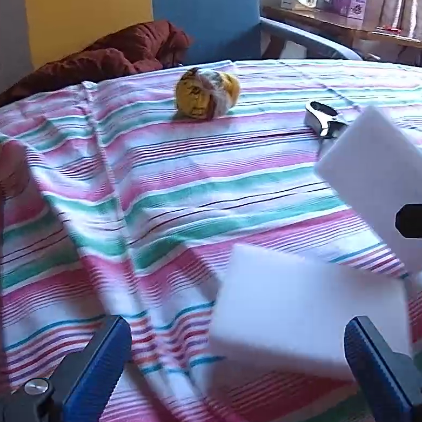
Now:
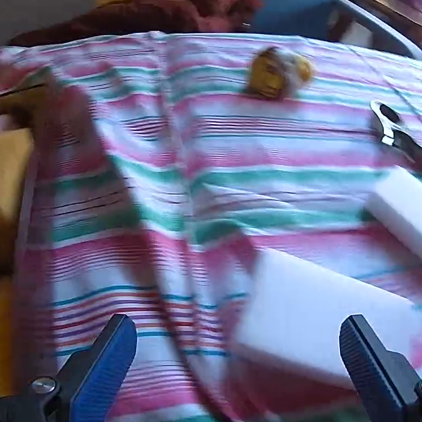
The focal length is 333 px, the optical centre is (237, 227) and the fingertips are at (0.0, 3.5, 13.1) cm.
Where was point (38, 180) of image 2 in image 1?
out of view
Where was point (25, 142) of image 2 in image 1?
out of view
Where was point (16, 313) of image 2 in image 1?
out of view
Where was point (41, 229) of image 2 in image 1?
out of view
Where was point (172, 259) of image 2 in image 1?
[116, 283]
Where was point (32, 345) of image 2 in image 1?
out of view
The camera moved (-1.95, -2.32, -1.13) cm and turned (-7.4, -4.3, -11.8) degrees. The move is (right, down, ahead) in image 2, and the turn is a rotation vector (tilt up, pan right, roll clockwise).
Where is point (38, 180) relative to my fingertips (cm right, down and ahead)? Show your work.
Match in image 1: out of view, so can't triangulate
Estimated depth: about 16.5 cm
Right of the camera: about -11.4 cm
Down from the camera: about -2.7 cm
Offset = (right, down, depth) - fingertips = (-11.4, -2.7, 16.5) - (0.0, 3.5, 13.1) = (-11.4, -6.2, 3.4) cm
Between the fingers? no
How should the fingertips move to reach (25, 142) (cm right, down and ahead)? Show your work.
Match in image 1: out of view, so can't triangulate
Estimated depth: about 16.4 cm
Right of the camera: about -12.6 cm
Down from the camera: about -5.0 cm
Offset = (right, down, depth) - fingertips = (-12.6, -5.0, 16.4) - (0.0, 3.5, 13.1) = (-12.6, -8.5, 3.3) cm
Between the fingers? no
